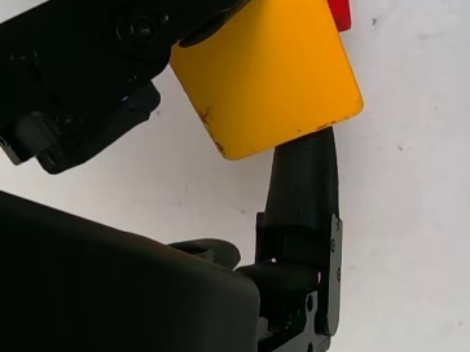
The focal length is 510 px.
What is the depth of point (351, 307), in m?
0.337
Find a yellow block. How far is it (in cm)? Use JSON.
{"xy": [269, 80], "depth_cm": 13.5}
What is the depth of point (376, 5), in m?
0.229
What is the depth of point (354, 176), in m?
0.280
